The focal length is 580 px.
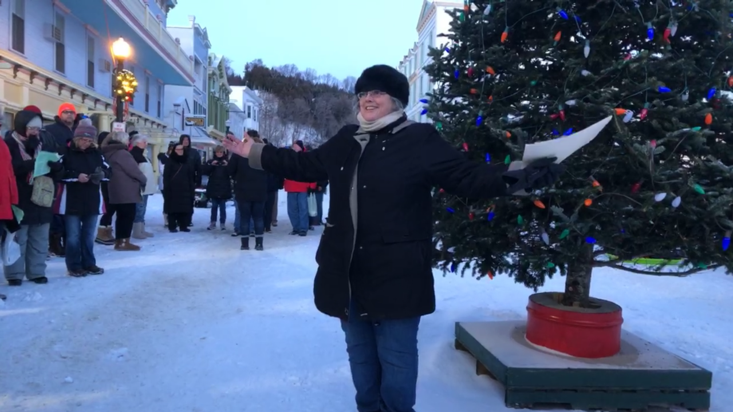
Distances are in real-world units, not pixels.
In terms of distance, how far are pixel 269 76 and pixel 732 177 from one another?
79688mm

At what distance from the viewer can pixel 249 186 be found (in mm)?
9242

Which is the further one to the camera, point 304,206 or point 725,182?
point 304,206

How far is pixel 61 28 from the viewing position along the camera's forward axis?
1548 centimetres

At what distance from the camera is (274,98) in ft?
222

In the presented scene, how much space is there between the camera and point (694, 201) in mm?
3281

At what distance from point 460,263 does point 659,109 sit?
162 cm

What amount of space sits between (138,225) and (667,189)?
29.5 feet

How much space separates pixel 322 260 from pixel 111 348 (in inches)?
98.3

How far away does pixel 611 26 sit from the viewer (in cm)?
361

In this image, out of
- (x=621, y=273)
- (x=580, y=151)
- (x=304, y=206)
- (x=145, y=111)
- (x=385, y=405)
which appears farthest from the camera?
(x=145, y=111)

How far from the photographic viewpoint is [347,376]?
410 cm

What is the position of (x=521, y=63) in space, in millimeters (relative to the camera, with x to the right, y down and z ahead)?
(1025, -942, 3834)

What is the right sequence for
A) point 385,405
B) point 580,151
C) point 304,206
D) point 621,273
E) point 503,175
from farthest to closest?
point 304,206
point 621,273
point 580,151
point 385,405
point 503,175

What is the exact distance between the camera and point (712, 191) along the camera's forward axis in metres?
3.17

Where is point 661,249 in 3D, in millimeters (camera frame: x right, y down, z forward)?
(1783, 265, 3506)

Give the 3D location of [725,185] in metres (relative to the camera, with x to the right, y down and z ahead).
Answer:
(2.08, -0.12, 3.35)

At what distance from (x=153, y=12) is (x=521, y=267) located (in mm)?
25838

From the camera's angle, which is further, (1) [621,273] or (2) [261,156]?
(1) [621,273]

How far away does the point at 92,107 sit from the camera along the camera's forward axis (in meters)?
17.9

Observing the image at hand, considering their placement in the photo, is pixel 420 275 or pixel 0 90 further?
pixel 0 90

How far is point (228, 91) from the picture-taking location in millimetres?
53656

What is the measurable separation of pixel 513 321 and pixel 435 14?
28842 mm
